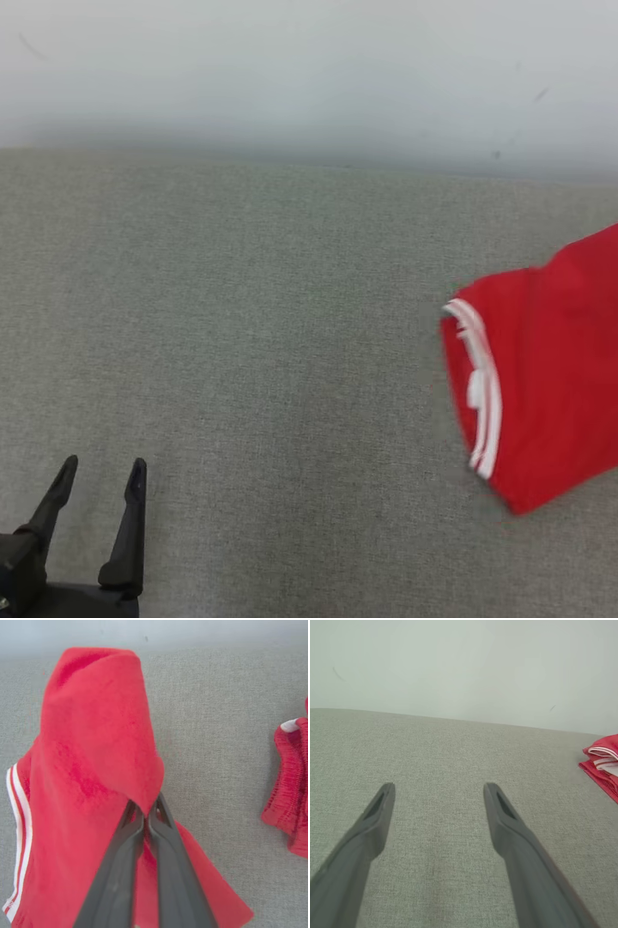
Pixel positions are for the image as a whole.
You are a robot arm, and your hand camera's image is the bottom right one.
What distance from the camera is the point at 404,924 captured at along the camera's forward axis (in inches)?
6.17

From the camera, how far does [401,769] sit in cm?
27.3

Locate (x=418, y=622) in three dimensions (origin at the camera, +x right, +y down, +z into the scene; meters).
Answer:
(-0.099, -0.334, 0.465)

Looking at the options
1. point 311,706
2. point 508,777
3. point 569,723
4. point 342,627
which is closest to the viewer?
point 508,777

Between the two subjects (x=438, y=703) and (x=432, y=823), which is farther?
(x=438, y=703)

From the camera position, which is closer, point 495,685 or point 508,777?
point 508,777

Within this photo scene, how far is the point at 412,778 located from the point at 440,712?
1.210ft

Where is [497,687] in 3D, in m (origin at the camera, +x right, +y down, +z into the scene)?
(0.082, -0.220, 0.569)

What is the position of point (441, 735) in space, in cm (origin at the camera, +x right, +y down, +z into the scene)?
(-3.8, -6.3, 36.3)

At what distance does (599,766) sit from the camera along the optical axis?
32.9cm

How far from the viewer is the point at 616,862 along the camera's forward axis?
22.7cm

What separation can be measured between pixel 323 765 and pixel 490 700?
44.7cm

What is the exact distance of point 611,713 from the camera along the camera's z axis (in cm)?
64.7

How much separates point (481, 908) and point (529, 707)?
0.542 m

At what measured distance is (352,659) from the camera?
0.488 m

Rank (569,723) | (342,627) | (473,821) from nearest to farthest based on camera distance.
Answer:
(473,821), (342,627), (569,723)

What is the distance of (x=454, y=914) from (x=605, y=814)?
0.205 m

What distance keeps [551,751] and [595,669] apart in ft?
1.162

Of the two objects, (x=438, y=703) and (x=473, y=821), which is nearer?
(x=473, y=821)

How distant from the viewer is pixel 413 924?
0.518 ft

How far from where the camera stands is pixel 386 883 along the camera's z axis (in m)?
0.173

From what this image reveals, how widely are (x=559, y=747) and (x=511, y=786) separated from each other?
162 millimetres

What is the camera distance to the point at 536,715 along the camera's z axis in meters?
0.627
